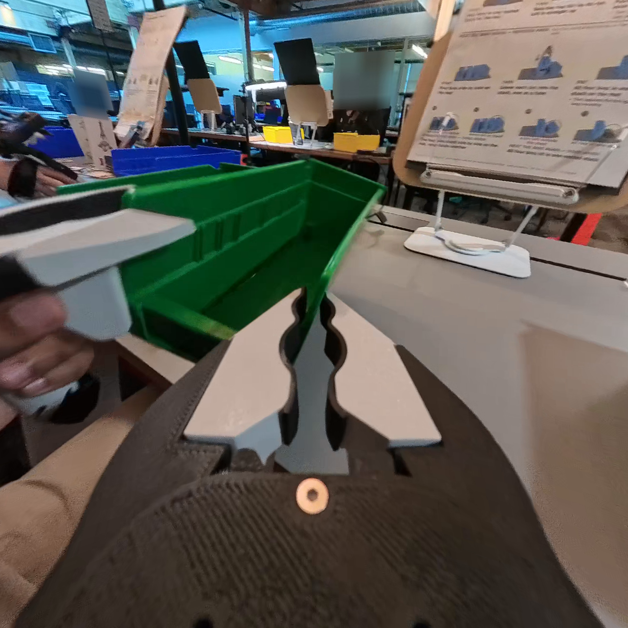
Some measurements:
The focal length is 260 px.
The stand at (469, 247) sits 0.53 m from the camera.
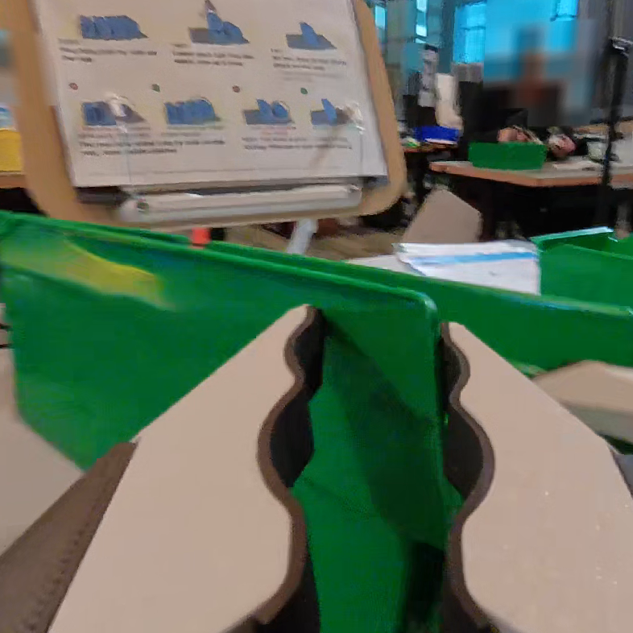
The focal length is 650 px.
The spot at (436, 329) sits 0.13 m from the camera.
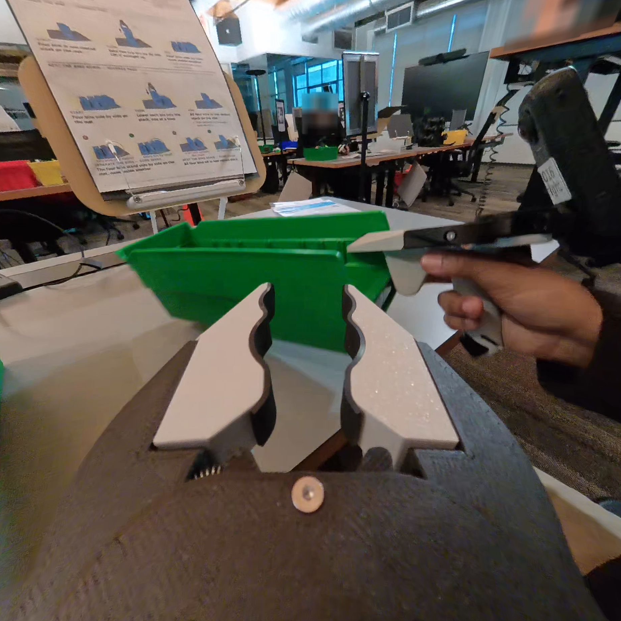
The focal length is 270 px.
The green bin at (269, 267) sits 0.21 m from the camera.
